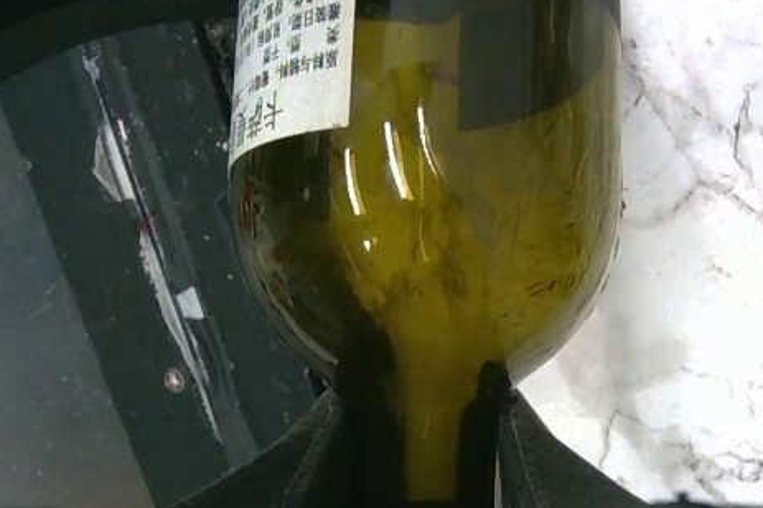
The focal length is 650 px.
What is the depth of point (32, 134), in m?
0.333
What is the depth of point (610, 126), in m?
0.113
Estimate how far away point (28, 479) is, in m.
0.386
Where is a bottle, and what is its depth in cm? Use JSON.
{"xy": [424, 241], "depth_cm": 9.6}
